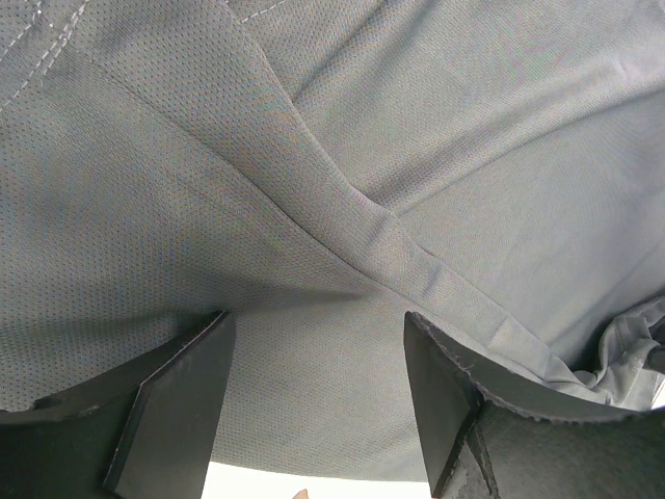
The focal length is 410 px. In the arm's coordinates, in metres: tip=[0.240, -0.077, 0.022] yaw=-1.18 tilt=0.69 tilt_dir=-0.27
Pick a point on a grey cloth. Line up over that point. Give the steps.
Grey cloth: pixel (319, 171)
Spot straight below the gripper: (299, 302)
Error right in the picture: about 0.007 m
Error up in the picture: about 0.052 m
Picture right, in the arm's axes = (cos(yaw), sin(yaw)) = (cos(-1.18), sin(-1.18)) = (0.381, -0.925)
Picture up, in the arm's axes = (-sin(yaw), cos(yaw)) = (0.925, 0.381)
Move = error right * picture right + error up * picture up = 0.007 * (0.381, -0.925) + 0.052 * (0.925, 0.381) = (0.051, 0.013) m
Goal = tip + move = (0.240, -0.077) + (0.051, 0.013) = (0.291, -0.064) m
Distance to move = sqrt(0.051^2 + 0.013^2) = 0.053 m
Already lined up (within 0.02 m)? 0.053 >= 0.02, so no
